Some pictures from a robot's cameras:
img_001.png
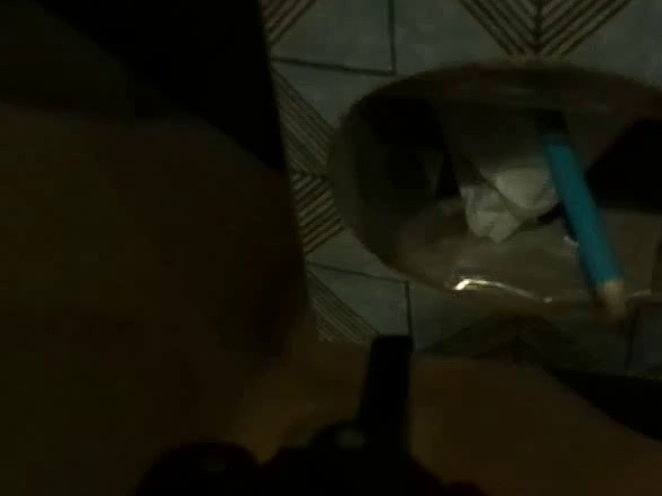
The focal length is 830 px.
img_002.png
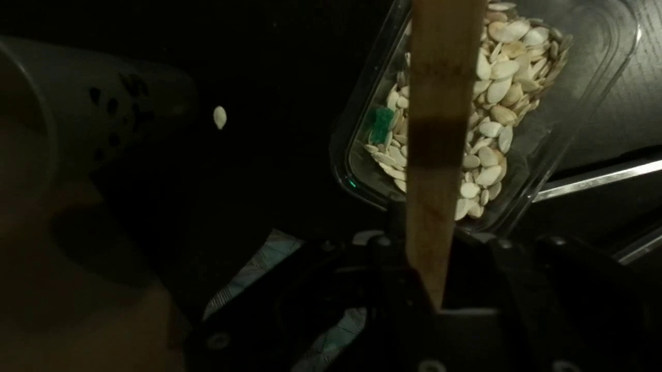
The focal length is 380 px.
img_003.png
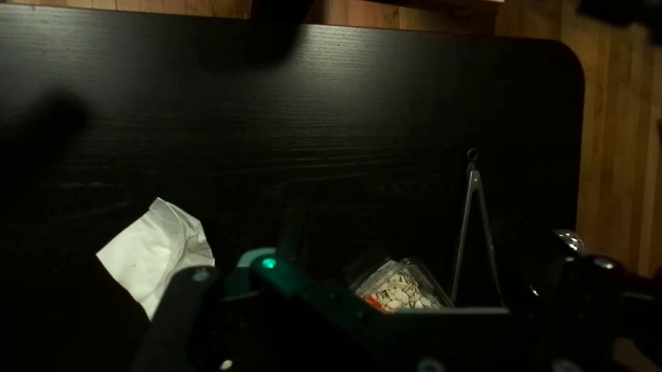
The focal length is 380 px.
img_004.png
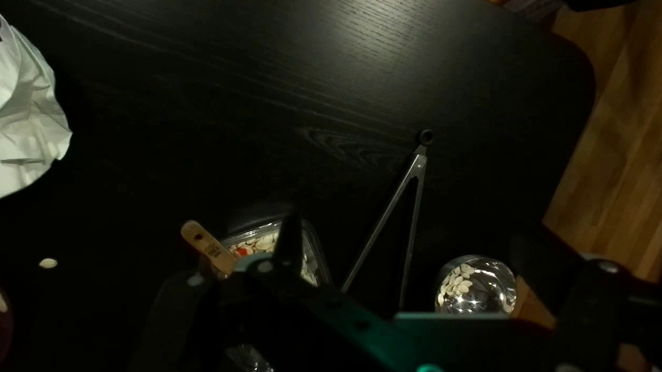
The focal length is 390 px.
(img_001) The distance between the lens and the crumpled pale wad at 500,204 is 21.3 centimetres.
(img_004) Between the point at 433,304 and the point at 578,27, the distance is 131.9 centimetres.
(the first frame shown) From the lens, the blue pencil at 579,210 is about 19.7 centimetres away.
